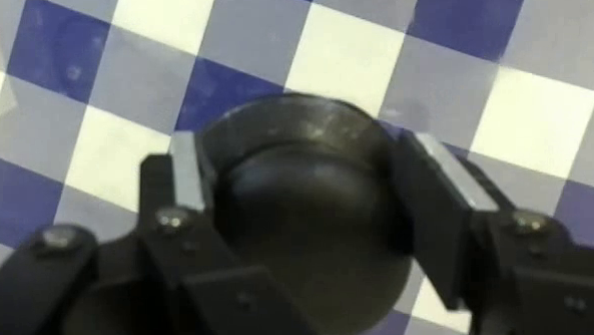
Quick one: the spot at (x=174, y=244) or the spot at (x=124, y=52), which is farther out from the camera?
The spot at (x=124, y=52)
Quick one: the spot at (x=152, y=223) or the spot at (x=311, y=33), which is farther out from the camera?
The spot at (x=311, y=33)
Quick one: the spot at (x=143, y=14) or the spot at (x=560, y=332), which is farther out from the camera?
The spot at (x=143, y=14)
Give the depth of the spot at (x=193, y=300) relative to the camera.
9.9 centimeters
